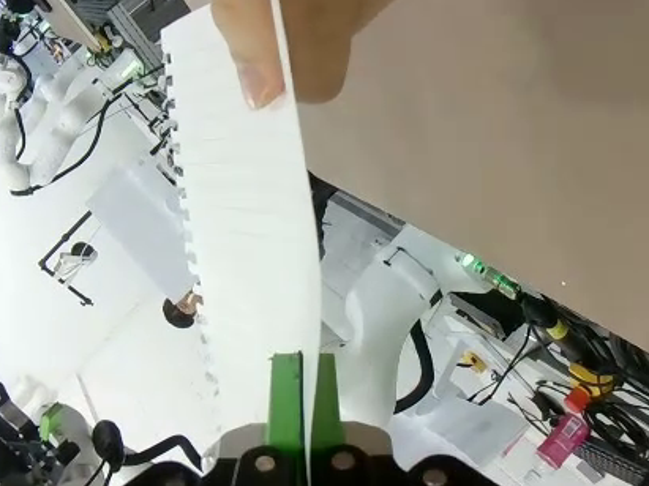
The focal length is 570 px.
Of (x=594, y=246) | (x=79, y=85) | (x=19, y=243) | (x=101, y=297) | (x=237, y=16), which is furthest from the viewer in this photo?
(x=101, y=297)

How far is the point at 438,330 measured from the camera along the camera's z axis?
51.40 inches

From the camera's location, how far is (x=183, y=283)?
2.458 meters

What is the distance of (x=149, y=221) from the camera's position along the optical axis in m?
2.430

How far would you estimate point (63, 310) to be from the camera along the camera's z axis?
2.721 m

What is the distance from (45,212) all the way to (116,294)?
0.555 m

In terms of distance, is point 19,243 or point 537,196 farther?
point 19,243

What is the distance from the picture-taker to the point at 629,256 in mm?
364

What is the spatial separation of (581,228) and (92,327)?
2805 mm

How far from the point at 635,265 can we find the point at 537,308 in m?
0.429

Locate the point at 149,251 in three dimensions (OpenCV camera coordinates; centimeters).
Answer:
(-76.6, 3.6, 243.6)

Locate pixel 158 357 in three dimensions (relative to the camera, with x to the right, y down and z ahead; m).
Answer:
(-0.869, 0.591, 2.878)

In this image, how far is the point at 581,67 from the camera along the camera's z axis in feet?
0.888

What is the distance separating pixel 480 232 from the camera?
541 mm

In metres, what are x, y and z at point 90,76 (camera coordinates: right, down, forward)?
(-0.973, -0.691, 2.188)

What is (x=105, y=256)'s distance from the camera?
274.1 centimetres

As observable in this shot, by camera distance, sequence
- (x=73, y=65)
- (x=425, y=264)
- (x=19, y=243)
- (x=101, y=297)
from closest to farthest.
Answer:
1. (x=425, y=264)
2. (x=73, y=65)
3. (x=19, y=243)
4. (x=101, y=297)

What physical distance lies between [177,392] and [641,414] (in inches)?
96.80

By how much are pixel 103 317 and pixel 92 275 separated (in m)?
0.233

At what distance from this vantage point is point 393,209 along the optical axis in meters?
0.696

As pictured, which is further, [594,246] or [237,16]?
[594,246]

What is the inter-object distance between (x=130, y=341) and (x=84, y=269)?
46.1 centimetres

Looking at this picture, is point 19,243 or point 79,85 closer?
point 79,85
